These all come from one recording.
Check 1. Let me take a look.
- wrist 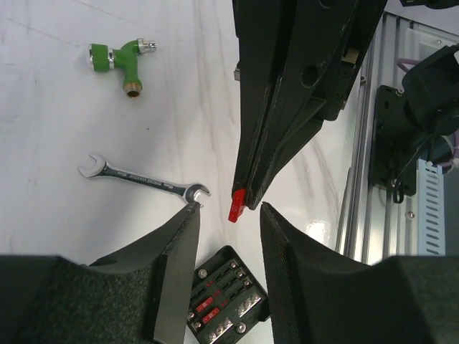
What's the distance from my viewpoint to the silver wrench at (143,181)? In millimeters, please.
368 mm
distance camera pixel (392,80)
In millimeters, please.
510 mm
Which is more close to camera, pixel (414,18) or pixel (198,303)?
Pixel (198,303)
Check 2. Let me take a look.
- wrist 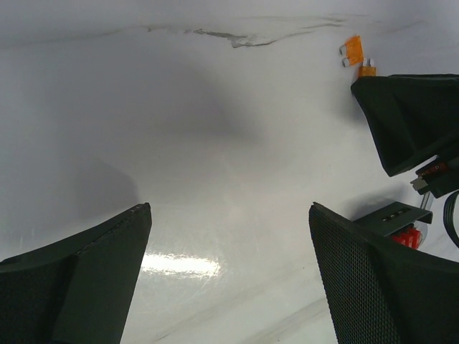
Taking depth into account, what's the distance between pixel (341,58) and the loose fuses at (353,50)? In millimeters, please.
12 mm
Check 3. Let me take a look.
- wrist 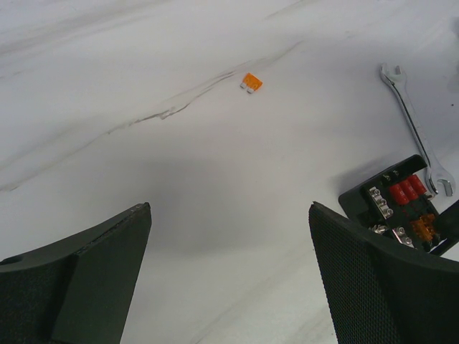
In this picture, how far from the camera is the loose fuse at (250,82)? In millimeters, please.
293 mm
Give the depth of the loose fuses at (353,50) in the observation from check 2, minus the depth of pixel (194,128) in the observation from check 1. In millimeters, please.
-206 mm
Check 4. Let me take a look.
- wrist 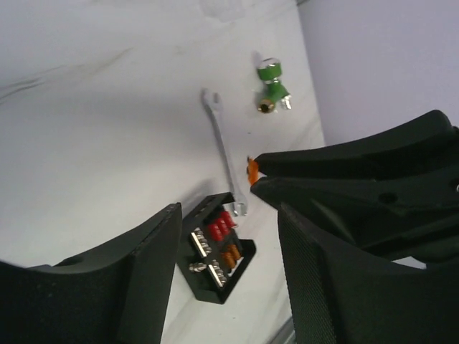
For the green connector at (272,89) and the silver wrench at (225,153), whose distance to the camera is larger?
The green connector
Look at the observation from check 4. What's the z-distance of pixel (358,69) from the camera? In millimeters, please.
706 mm
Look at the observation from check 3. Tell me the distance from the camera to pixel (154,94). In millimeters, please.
268 mm
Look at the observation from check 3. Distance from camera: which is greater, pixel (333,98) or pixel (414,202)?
Pixel (333,98)
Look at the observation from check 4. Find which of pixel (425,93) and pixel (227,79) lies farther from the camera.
Pixel (425,93)
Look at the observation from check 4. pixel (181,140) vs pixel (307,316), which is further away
Pixel (181,140)
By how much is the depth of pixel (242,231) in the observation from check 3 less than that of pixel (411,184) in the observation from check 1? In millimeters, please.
171 mm
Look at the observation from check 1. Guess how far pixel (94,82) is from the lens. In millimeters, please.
423 mm
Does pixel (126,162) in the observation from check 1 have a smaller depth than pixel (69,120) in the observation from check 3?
No
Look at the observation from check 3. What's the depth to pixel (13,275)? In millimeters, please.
59 mm
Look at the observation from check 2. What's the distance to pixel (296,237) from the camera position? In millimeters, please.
226 mm
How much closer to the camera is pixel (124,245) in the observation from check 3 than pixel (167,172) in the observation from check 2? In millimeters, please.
45 mm
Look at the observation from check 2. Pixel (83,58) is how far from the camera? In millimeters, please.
129 mm
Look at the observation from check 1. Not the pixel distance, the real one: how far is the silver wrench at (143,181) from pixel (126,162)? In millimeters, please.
38 mm
